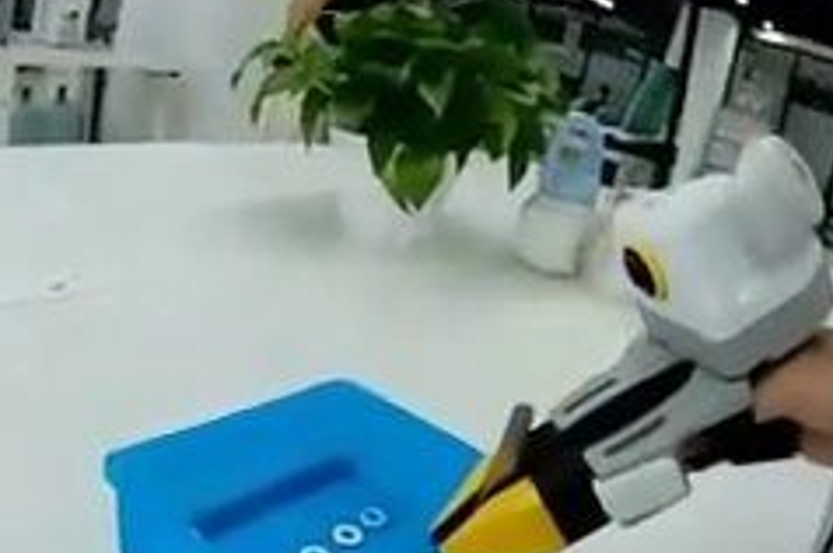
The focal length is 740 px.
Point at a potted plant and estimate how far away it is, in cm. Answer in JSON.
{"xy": [446, 82], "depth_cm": 76.9}
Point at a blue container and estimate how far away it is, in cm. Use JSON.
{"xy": [274, 519], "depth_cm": 36.7}
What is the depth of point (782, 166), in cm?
23.5
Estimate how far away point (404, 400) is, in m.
0.538
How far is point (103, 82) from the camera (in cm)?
382.9
